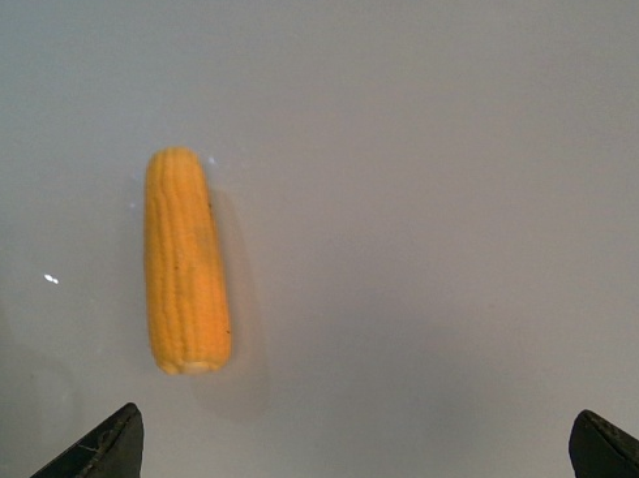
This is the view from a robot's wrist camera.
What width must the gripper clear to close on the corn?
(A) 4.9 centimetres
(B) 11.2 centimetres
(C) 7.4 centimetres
(A)

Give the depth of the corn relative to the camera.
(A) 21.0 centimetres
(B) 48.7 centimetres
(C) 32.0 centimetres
(C)

